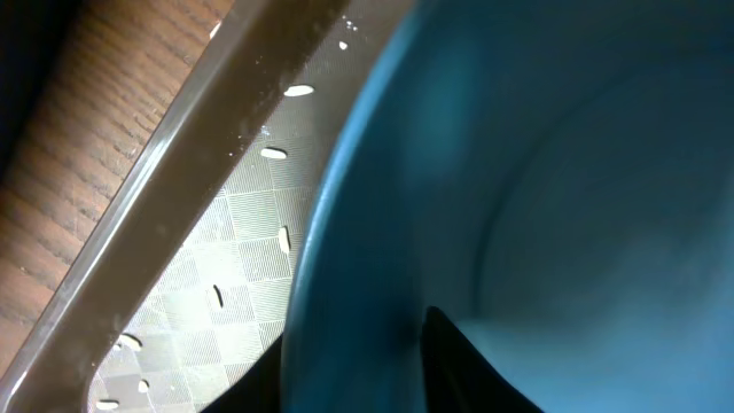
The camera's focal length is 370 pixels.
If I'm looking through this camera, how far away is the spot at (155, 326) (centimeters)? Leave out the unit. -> 10.6
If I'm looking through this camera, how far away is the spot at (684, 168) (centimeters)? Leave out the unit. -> 9.3
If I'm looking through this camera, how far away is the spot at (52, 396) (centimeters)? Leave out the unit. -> 11.0
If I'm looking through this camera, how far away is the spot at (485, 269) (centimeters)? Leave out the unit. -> 9.8
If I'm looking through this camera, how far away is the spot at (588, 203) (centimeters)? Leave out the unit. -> 9.5
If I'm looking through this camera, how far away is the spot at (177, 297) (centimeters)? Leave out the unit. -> 10.4
